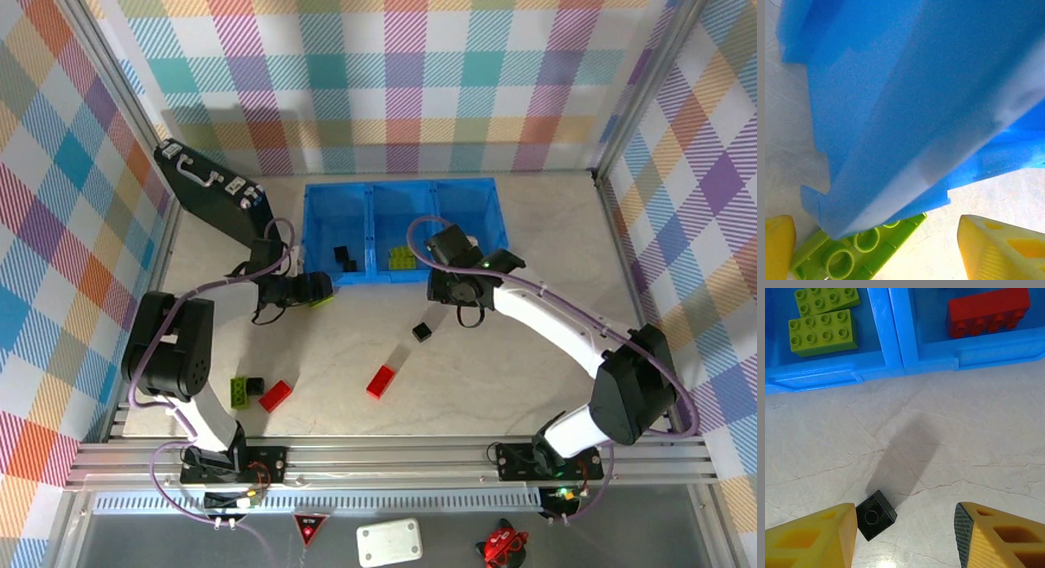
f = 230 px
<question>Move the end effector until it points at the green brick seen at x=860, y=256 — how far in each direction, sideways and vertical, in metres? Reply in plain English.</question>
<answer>Slide 0.007 metres left and 0.024 metres down.</answer>
